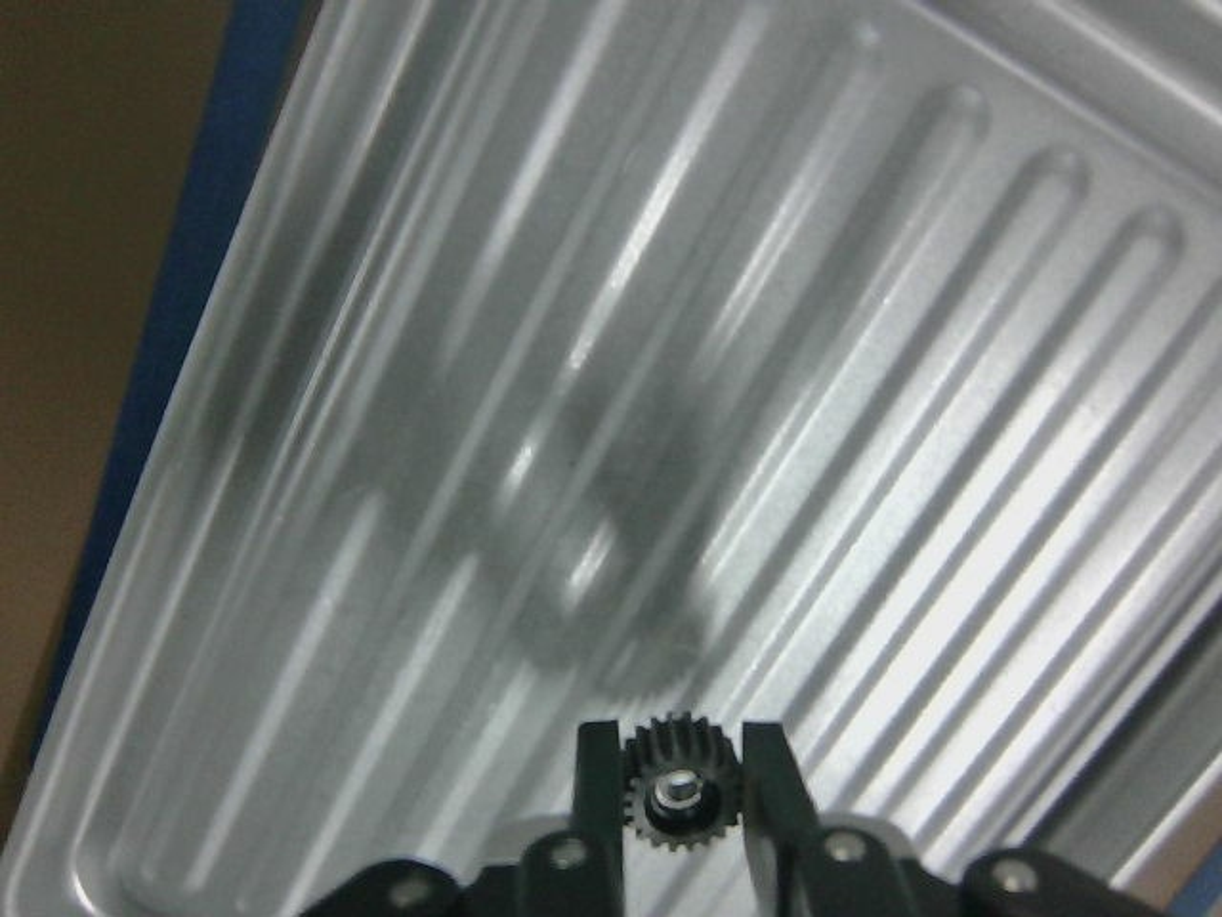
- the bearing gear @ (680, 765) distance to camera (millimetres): 139
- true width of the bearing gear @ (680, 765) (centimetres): 1.8
